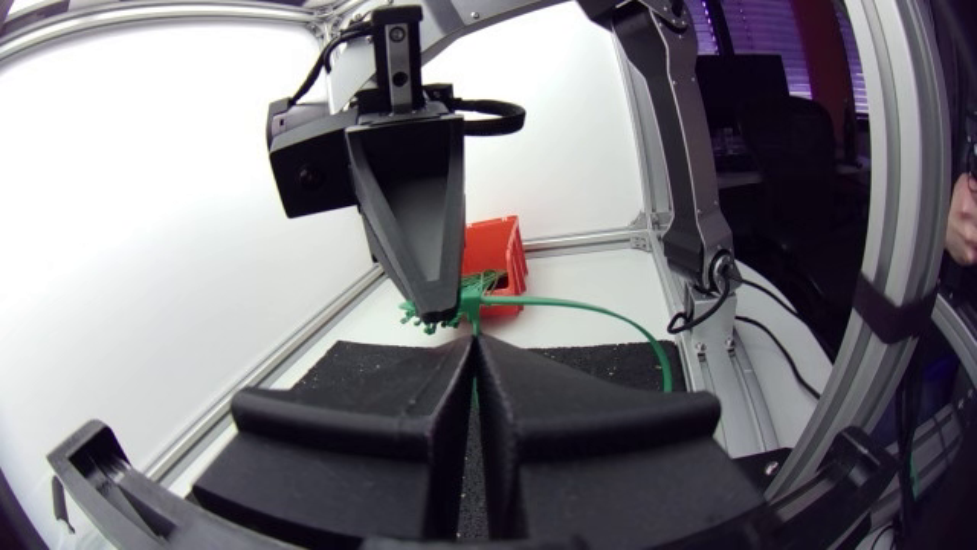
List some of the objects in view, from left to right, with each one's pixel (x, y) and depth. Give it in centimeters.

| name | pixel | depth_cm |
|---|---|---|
| black foam mat | [348, 370] | 52.7 |
| red plastic bin | [495, 243] | 73.4 |

